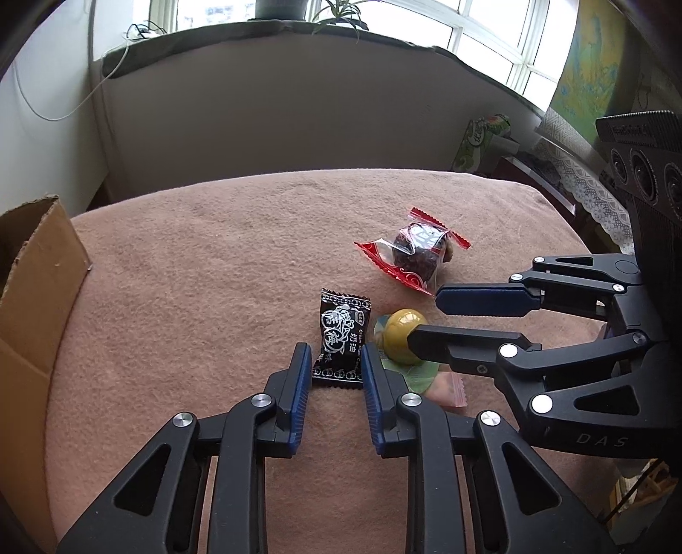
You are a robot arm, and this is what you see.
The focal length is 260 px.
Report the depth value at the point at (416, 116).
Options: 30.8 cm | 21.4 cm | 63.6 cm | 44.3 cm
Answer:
63.6 cm
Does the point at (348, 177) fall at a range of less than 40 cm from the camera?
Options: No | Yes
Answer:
Yes
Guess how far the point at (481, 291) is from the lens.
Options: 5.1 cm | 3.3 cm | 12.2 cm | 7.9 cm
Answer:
12.2 cm
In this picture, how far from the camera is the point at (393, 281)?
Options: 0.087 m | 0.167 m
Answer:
0.167 m
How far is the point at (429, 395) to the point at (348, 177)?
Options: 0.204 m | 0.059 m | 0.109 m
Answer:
0.204 m
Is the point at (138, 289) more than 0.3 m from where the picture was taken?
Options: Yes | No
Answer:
No
